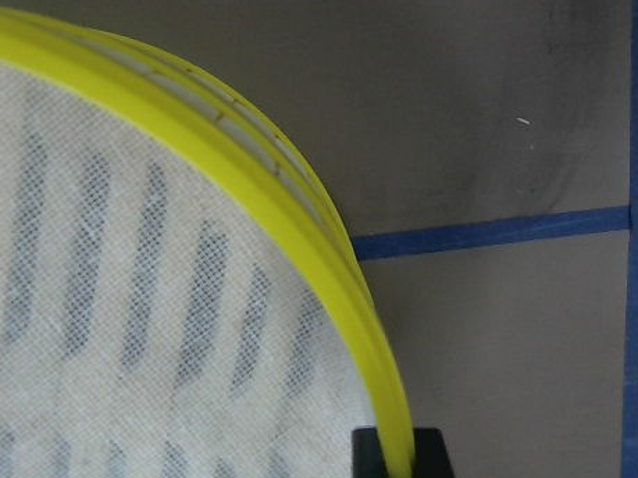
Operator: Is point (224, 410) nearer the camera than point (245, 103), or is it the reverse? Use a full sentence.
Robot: Point (224, 410) and point (245, 103) differ in depth, and the closer of them is point (224, 410).
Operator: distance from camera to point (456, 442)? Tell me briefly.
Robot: The camera's distance to point (456, 442) comes out to 10.7 in.
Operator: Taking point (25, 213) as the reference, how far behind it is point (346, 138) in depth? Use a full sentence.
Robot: The front-to-back separation from point (25, 213) back to point (346, 138) is 3.3 in.
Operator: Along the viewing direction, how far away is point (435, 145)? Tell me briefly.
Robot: The photo places point (435, 145) at a depth of 9.3 in.
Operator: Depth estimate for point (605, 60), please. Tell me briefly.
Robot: The depth of point (605, 60) is 9.1 in.
